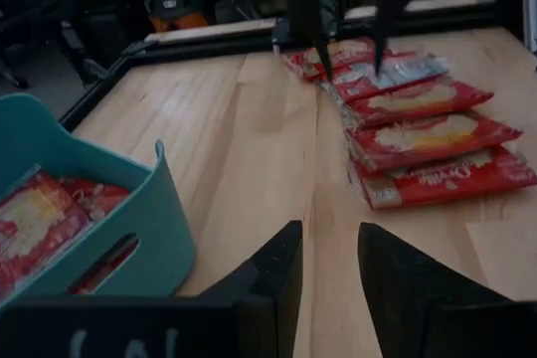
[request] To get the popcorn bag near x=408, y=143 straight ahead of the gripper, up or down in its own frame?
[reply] down
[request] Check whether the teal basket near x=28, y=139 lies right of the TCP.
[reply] no
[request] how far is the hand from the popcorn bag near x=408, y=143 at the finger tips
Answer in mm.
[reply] 246 millimeters
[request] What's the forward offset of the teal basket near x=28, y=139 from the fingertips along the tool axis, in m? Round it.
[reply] 0.23 meters
